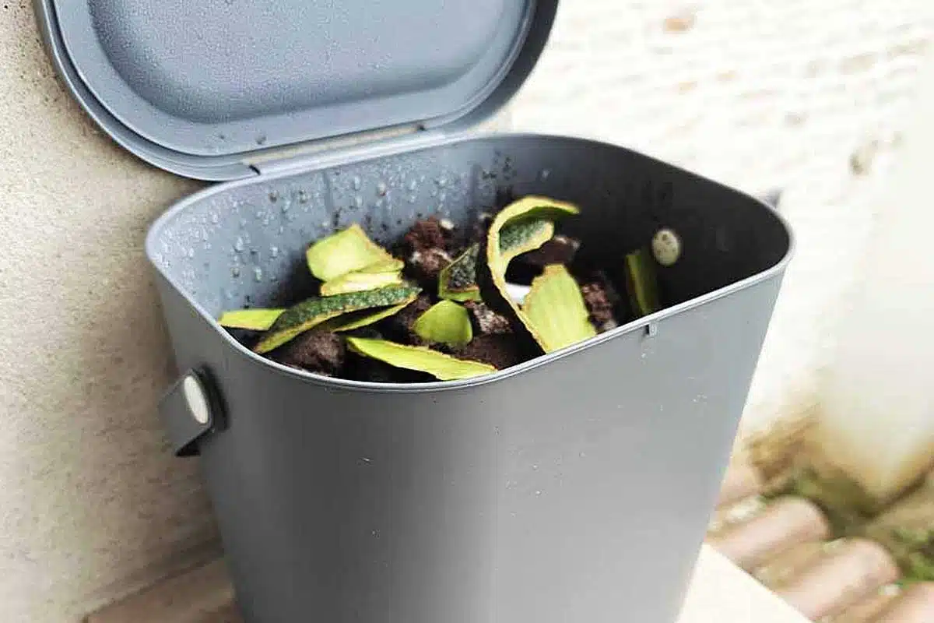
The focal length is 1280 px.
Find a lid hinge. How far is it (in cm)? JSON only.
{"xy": [345, 149], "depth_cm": 59.4}
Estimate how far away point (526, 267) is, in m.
0.599
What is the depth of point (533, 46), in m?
0.621
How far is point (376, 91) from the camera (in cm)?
59.0
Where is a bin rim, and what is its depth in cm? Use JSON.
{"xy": [472, 380], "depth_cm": 42.4}
